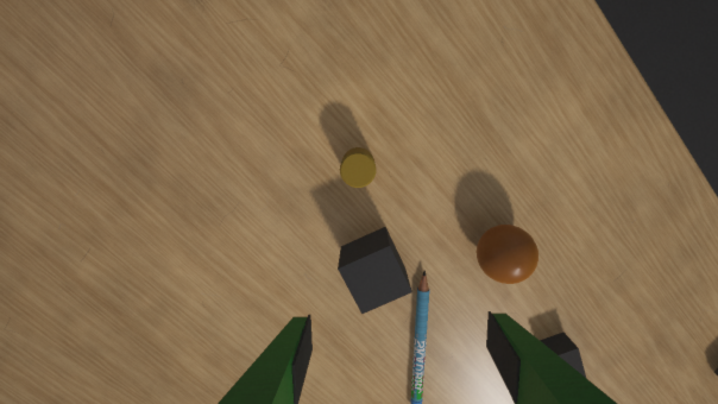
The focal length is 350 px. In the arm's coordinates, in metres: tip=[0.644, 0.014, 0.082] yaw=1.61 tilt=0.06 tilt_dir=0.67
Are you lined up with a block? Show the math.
Block: at (373, 270)
Where the gripper would land: (381, 224)
Error right in the picture ≈ -0.007 m
Error up in the picture ≈ -0.019 m
Picture right, in the arm's axes = (cos(yaw), sin(yaw)) = (cos(1.61), sin(1.61)) = (-0.039, 0.999)
Picture up, in the arm's axes = (-sin(yaw), cos(yaw)) = (-0.999, -0.039)
Move = error right * picture right + error up * picture up = -0.007 * (-0.039, 0.999) + (-0.019) * (-0.999, -0.039) = (0.019, -0.006) m
New position = tip + move = (0.644, 0.014) + (0.019, -0.006) = (0.663, 0.008) m
Length of the move = sqrt(0.019^2 + (-0.006)^2) = 0.01992 m
Lined up (within 0.02 m)? 0.01992 < 0.02, so yes
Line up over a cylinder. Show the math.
Cylinder: at (358, 168)
Where the gripper would land: (381, 224)
Error right in the picture ≈ -0.016 m
Error up in the picture ≈ 0.050 m
Picture right, in the arm's axes = (cos(yaw), sin(yaw)) = (cos(1.61), sin(1.61)) = (-0.039, 0.999)
Picture up, in the arm's axes = (-sin(yaw), cos(yaw)) = (-0.999, -0.039)
Move = error right * picture right + error up * picture up = -0.016 * (-0.039, 0.999) + 0.050 * (-0.999, -0.039) = (-0.049, -0.018) m
New position = tip + move = (0.644, 0.014) + (-0.049, -0.018) = (0.595, -0.004) m
Length of the move = sqrt((-0.049)^2 + (-0.018)^2) = 0.052 m
Lined up before the move (within 0.02 m)? 0.052 >= 0.02, so no
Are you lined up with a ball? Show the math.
Ball: at (506, 254)
Where the gripper would land: (381, 224)
Error right in the picture ≈ 0.083 m
Error up in the picture ≈ -0.009 m
Picture right, in the arm's axes = (cos(yaw), sin(yaw)) = (cos(1.61), sin(1.61)) = (-0.039, 0.999)
Picture up, in the arm's axes = (-sin(yaw), cos(yaw)) = (-0.999, -0.039)
Move = error right * picture right + error up * picture up = 0.083 * (-0.039, 0.999) + (-0.009) * (-0.999, -0.039) = (0.006, 0.083) m
New position = tip + move = (0.644, 0.014) + (0.006, 0.083) = (0.650, 0.097) m
Length of the move = sqrt(0.006^2 + 0.083^2) = 0.083 m
Lined up (within 0.02 m)? 0.083 >= 0.02, so no
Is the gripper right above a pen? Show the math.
Pen: at (420, 340)
Where the gripper would land: (381, 224)
Error right in the picture ≈ 0.031 m
Error up in the picture ≈ -0.096 m
Picture right, in the arm's axes = (cos(yaw), sin(yaw)) = (cos(1.61), sin(1.61)) = (-0.039, 0.999)
Picture up, in the arm's axes = (-sin(yaw), cos(yaw)) = (-0.999, -0.039)
Move = error right * picture right + error up * picture up = 0.031 * (-0.039, 0.999) + (-0.096) * (-0.999, -0.039) = (0.095, 0.035) m
New position = tip + move = (0.644, 0.014) + (0.095, 0.035) = (0.739, 0.049) m
Length of the move = sqrt(0.095^2 + 0.035^2) = 0.101 m
Lined up (within 0.02 m)? 0.101 >= 0.02, so no
